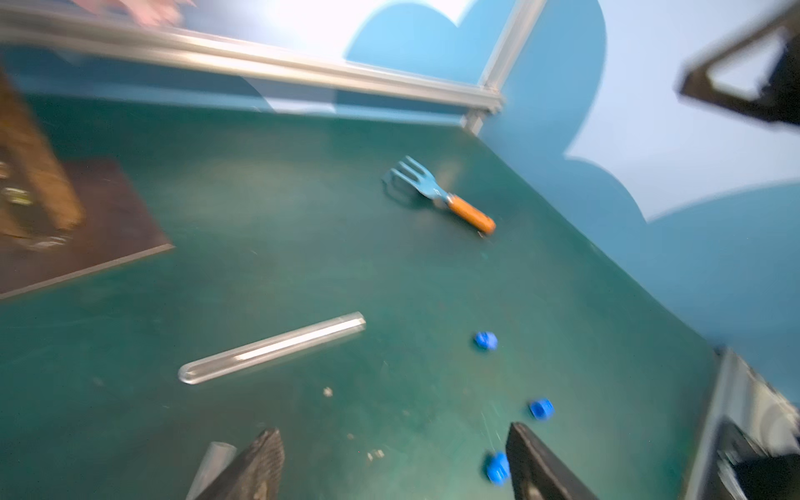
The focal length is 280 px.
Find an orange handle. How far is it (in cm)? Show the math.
Pixel: (468, 212)
Opposite edges: (447, 198), (493, 230)
Span in the image = √((493 - 447)² + (230 - 198)²) = 56 px
Physical span ≈ 8.8 cm
Distance from the camera = focal length · physical span / span in the image = 280 · 8.8 / 56 = 44.0 cm
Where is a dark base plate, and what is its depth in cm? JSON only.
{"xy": [118, 235], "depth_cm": 24.8}
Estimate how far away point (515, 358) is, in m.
0.320
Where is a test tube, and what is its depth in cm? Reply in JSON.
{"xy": [229, 361], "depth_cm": 22.1}
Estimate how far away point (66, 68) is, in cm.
32.8
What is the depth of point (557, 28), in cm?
55.3
